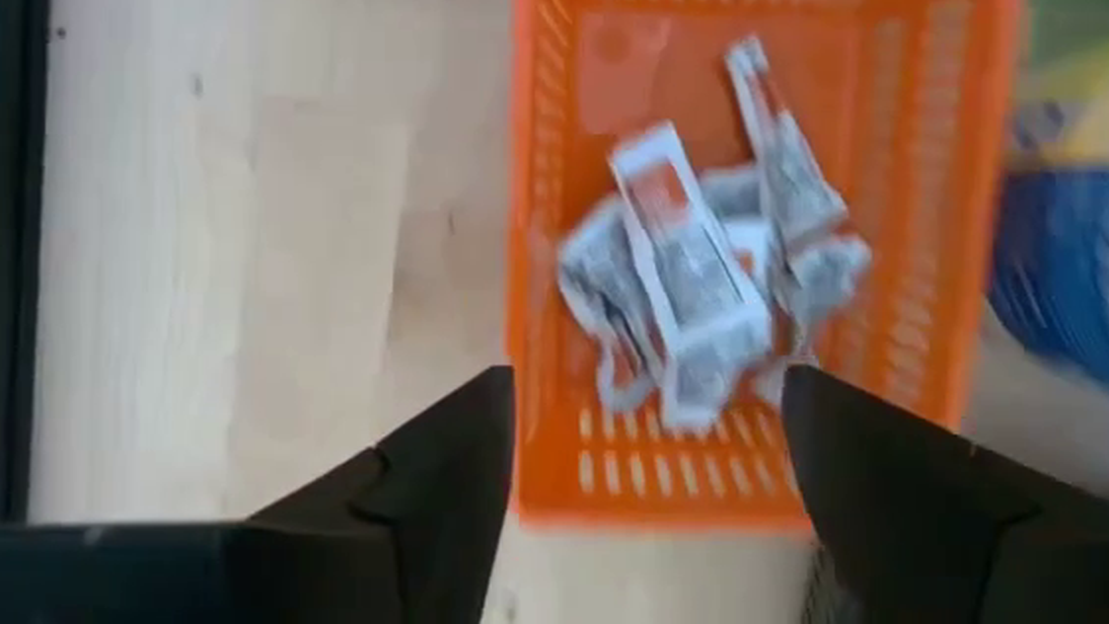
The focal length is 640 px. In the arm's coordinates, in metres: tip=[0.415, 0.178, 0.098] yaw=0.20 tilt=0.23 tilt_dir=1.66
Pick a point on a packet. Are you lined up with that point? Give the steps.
Packet: at (711, 316)
Going straight down, the gripper lands at: (615, 305)
Error right in the picture ≈ 0.028 m
Error up in the picture ≈ -0.003 m
Picture right, in the arm's axes = (cos(yaw), sin(yaw)) = (cos(0.20), sin(0.20)) = (0.980, 0.199)
Picture up, in the arm's axes = (-sin(yaw), cos(yaw)) = (-0.199, 0.980)
Move = error right × picture right + error up × picture up = 0.028 × (0.980, 0.199) + (-0.003) × (-0.199, 0.980) = (0.028, 0.003) m
Target = tip + move = (0.415, 0.178) + (0.028, 0.003) = (0.443, 0.181) m
Distance to move = √(0.028² + 0.003²) = 0.028 m
Lined up (within 0.02 m)? 0.028 ≥ 0.02, so no
